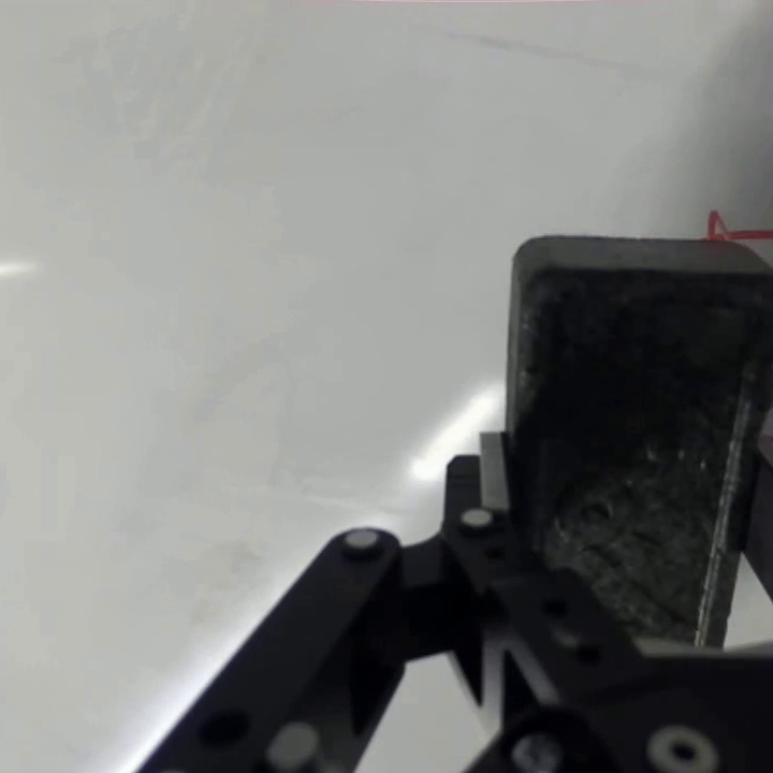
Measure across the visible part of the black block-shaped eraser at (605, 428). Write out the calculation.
True size ≈ 4.9 cm
Edge pixels: (506, 415), (753, 449)
Apparent size = √((753 − 506)² + (449 − 415)²) = 249 px
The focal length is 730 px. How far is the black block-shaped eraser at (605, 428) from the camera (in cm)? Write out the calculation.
Depth = focal length × true size ÷ apparent size = 730 × 4.9 ÷ 249 = 14.4 cm
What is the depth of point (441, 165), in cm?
21.5
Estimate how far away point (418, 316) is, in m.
0.228
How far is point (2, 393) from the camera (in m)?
0.273
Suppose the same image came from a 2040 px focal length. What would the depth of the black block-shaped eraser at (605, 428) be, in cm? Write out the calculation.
Depth = focal length × true size ÷ apparent size = 2040 × 4.9 ÷ 249 = 40.1 cm
